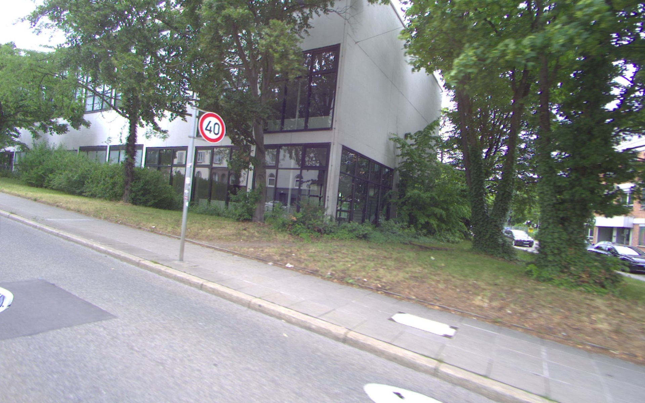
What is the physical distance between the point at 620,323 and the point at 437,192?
13.6m

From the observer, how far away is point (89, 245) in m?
7.28

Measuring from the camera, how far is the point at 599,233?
40389mm

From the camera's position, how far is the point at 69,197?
16179 millimetres

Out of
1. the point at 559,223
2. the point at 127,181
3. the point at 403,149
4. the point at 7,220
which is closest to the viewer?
the point at 559,223

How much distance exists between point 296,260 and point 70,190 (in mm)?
17157

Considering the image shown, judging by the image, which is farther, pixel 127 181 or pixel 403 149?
pixel 403 149

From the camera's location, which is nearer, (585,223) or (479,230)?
(585,223)

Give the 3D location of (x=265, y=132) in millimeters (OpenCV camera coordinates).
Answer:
(-2787, -3575, 15738)

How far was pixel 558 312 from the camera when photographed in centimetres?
521

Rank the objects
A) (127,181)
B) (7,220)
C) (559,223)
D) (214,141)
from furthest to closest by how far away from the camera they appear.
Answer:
(127,181) → (7,220) → (559,223) → (214,141)

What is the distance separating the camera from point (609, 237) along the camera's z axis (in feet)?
132

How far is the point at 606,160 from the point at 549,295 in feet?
10.0

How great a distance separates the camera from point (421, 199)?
17891 millimetres

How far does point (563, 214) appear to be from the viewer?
7.55 m

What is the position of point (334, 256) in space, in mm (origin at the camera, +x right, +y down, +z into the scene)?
(250, 1045, 7817)

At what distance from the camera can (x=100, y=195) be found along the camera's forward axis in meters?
16.5

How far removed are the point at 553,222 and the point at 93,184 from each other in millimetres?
20149

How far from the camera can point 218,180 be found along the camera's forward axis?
2610 centimetres

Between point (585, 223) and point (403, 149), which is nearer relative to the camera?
point (585, 223)

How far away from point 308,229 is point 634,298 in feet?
27.6

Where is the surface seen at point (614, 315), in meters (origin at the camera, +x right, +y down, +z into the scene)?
(4.59, 1.60, 5.24)

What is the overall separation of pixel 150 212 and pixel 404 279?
36.5 ft
